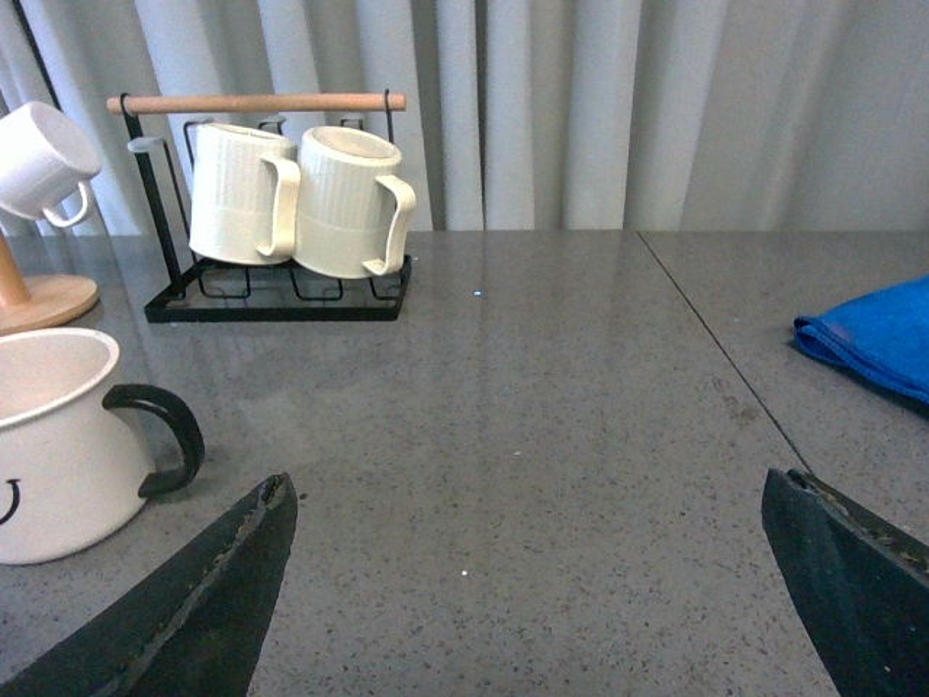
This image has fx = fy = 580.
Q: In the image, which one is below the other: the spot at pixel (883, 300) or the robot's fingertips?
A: In the image, the robot's fingertips are below the spot at pixel (883, 300).
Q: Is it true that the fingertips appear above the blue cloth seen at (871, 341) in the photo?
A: No.
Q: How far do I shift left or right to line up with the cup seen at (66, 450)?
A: I'd say 18.9 centimeters left.
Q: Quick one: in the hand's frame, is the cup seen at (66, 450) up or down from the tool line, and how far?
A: Move 9.8 centimeters down.
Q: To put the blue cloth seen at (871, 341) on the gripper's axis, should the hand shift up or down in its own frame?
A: Move down.
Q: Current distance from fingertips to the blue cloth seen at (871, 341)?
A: About 44.2 centimeters straight-line.
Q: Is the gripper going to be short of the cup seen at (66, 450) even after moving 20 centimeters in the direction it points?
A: no
